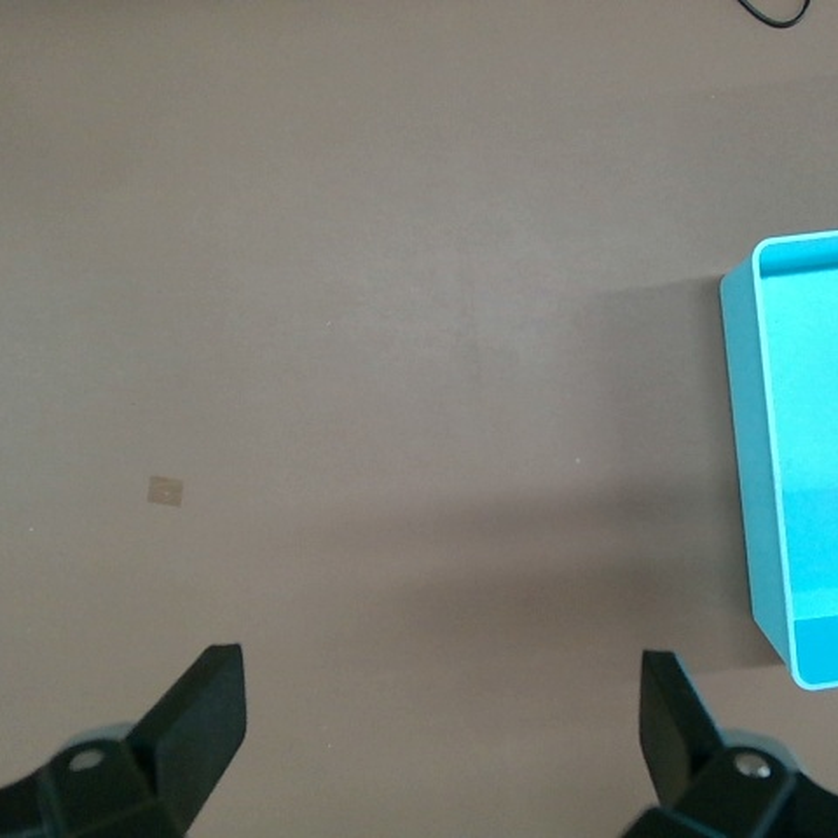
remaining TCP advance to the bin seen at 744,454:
378mm.
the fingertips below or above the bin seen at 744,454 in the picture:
Below.
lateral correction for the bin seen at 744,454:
Right: 217mm.
